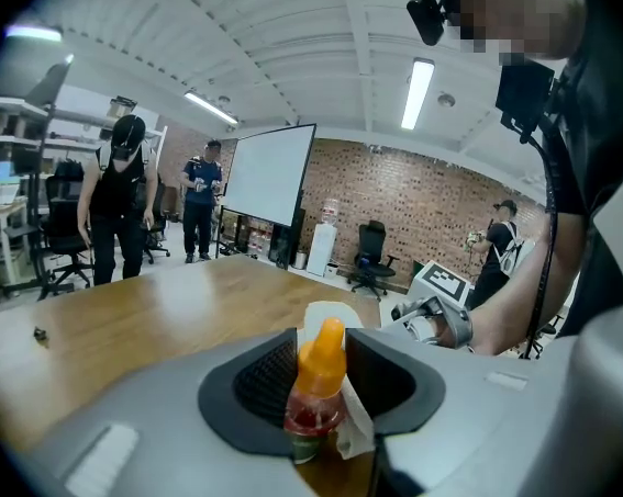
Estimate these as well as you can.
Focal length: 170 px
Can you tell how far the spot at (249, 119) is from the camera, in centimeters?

approx. 325.2 centimeters

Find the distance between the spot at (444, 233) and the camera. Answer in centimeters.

approx. 233.1 centimeters

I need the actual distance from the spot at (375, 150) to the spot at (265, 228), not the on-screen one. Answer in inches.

approx. 95.9 inches

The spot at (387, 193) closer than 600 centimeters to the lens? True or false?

true

